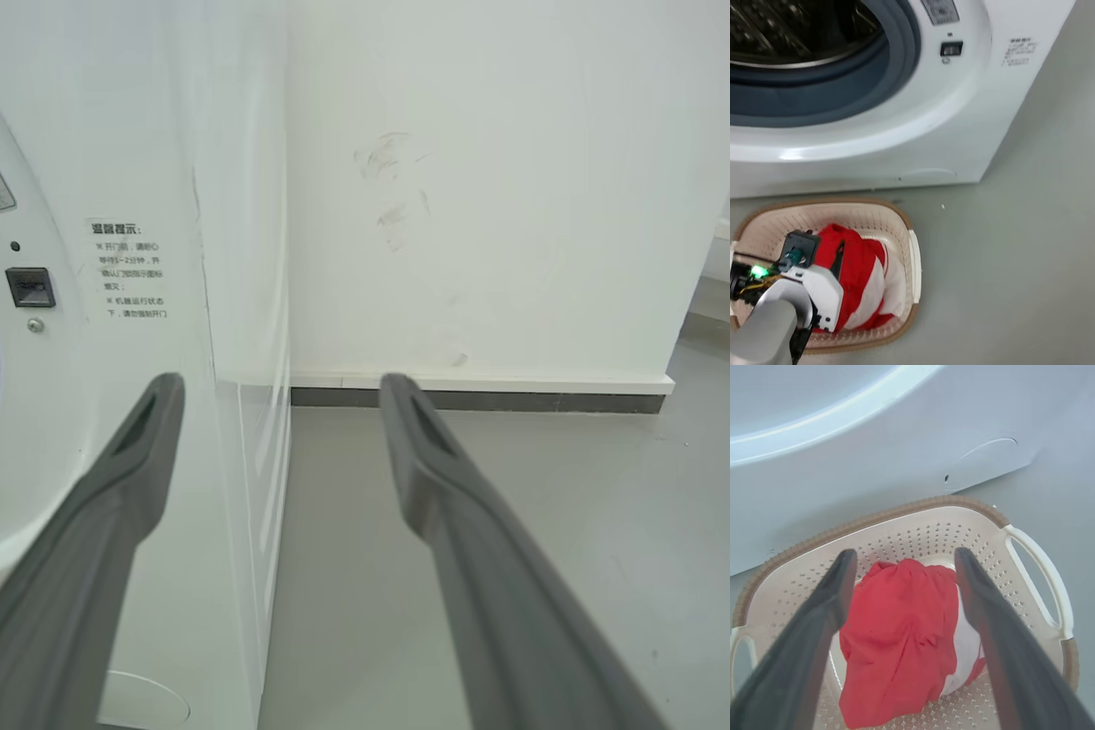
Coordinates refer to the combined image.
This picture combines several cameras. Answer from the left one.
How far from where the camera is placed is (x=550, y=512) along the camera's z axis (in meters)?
0.801

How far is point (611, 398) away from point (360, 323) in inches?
18.92

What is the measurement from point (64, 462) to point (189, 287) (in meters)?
0.165

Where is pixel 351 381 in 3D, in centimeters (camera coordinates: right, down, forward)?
(-2.8, 3.1, 96.0)

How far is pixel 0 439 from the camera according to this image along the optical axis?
0.969ft

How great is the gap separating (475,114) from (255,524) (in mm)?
651

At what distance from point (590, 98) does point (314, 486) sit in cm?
69.4

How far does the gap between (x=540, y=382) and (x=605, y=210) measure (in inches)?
11.99

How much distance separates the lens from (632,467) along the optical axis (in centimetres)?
89.7

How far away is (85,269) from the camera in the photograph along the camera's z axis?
0.220 meters

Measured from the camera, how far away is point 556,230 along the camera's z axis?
0.845m

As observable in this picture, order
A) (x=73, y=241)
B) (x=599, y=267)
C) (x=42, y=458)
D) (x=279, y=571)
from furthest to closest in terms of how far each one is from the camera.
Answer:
(x=599, y=267) → (x=279, y=571) → (x=42, y=458) → (x=73, y=241)

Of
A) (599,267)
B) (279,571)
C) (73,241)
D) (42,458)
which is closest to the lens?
(73,241)

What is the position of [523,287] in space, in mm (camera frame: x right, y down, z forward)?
(255, -129, 887)

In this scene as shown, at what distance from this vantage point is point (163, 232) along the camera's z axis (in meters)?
0.214

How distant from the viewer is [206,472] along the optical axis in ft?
0.948

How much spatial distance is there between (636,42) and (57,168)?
800 mm

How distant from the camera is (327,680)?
548 millimetres

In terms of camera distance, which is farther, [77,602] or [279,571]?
[279,571]

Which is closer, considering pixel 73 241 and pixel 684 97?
pixel 73 241

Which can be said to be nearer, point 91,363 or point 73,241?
point 73,241

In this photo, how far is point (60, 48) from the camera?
0.575 ft

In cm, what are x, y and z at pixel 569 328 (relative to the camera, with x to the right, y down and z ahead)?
(34.2, -6.2, 92.8)
